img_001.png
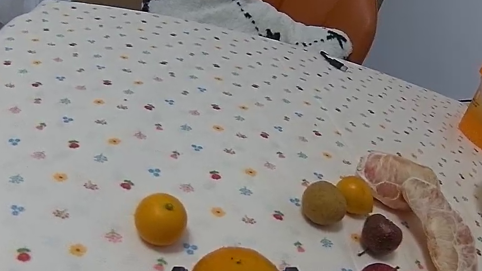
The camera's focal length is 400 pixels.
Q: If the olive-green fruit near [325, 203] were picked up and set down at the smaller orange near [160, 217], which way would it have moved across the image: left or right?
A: Left
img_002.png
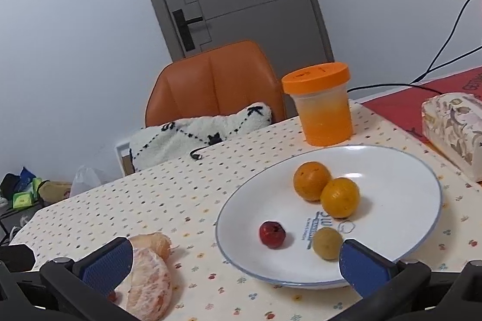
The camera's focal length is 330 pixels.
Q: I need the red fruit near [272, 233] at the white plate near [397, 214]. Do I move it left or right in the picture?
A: Right
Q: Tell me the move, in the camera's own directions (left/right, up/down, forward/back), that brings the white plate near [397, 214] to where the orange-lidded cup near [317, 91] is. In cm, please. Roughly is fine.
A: Left by 3 cm, up by 14 cm, forward by 16 cm
